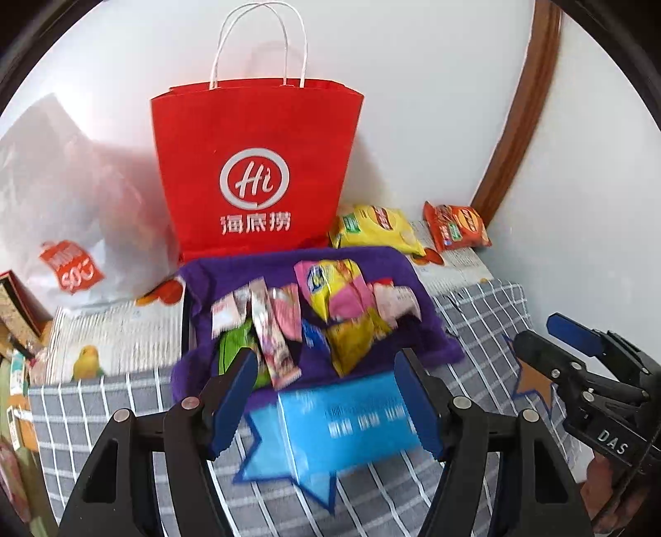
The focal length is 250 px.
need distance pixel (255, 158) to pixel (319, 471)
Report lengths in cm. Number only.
32.2
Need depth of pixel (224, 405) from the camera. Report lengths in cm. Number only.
7.7
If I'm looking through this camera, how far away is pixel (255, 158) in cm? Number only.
25.3
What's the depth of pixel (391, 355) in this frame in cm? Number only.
32.2
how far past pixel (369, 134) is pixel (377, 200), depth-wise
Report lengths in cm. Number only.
11.8
